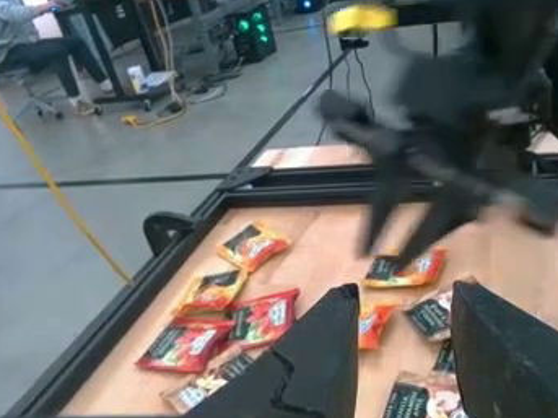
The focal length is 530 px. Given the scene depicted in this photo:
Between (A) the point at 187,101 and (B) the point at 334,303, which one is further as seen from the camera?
(A) the point at 187,101

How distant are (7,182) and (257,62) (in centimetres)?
236.3

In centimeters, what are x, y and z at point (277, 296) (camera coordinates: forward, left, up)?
(51.9, 0.0, -8.5)

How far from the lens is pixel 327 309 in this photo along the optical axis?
9.0 centimetres

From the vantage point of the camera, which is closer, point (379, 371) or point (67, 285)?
point (379, 371)

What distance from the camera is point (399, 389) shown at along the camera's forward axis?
1.262 ft

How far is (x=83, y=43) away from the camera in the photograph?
182.49 inches

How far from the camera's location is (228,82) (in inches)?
182.30

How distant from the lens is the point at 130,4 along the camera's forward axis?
4386mm

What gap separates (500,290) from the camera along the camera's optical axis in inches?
17.67

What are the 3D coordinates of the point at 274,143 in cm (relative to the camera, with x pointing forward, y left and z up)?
(321.9, 1.8, 39.3)

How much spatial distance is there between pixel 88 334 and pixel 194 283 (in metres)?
0.113

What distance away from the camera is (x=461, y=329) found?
9.1cm

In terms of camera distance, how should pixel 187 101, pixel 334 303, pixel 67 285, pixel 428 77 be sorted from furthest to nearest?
pixel 187 101 > pixel 67 285 > pixel 428 77 > pixel 334 303

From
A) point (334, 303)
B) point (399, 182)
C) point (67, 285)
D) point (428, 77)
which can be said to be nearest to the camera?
point (334, 303)

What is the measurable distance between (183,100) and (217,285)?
4000mm

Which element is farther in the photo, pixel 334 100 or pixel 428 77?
pixel 334 100

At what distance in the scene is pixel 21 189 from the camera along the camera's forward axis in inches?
140.25

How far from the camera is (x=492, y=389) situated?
0.255ft

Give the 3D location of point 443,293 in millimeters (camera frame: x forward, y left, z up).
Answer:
(460, -148, -76)

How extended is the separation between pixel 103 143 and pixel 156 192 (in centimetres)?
120.4

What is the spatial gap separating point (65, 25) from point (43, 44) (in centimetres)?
27.7

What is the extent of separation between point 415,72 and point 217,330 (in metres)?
0.315
